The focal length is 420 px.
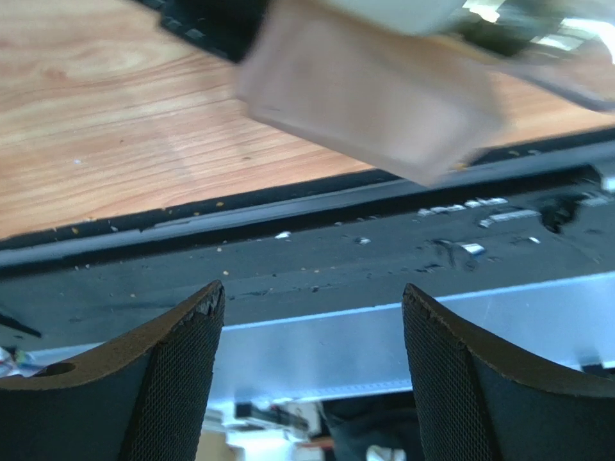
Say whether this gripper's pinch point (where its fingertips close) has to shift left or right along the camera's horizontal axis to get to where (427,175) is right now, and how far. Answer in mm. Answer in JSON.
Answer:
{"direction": "right", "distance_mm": 35}

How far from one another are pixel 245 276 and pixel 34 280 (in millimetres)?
121

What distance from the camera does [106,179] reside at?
16.9 cm

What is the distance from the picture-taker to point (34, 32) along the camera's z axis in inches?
4.40

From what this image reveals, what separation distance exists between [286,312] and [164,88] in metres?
0.208

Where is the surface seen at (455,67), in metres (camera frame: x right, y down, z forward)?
(0.036, -0.039, 0.100)

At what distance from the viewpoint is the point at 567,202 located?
0.199 meters

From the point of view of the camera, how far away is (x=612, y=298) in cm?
32.7

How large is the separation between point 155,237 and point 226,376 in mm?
312

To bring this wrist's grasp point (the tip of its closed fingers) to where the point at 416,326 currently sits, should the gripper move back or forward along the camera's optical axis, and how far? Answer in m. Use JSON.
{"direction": "back", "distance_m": 0.026}

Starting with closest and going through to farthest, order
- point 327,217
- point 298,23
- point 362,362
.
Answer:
point 298,23, point 327,217, point 362,362

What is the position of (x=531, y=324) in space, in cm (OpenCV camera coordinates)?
(20.4, 8.6, 37.2)

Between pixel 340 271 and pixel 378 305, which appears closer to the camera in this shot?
pixel 340 271

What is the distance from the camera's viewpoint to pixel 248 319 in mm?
314

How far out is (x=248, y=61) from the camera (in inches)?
3.55

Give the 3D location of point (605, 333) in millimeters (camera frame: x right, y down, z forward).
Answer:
(311, 108, 425)

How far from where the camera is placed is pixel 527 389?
0.060 metres

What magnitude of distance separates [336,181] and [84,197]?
110 millimetres

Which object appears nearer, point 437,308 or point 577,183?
point 437,308

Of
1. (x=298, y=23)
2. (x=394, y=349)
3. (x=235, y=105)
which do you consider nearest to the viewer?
(x=298, y=23)

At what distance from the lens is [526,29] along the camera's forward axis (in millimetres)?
74

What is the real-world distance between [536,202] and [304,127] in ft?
0.486

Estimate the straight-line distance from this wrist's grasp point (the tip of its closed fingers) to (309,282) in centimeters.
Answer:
11.5

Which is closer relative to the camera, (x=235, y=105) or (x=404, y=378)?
(x=235, y=105)

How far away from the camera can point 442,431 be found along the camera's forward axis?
0.098 m

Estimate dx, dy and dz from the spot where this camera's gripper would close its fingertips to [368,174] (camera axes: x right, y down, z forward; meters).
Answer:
(0.027, -0.046, 0.043)

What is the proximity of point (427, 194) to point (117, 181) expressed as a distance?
0.141 m
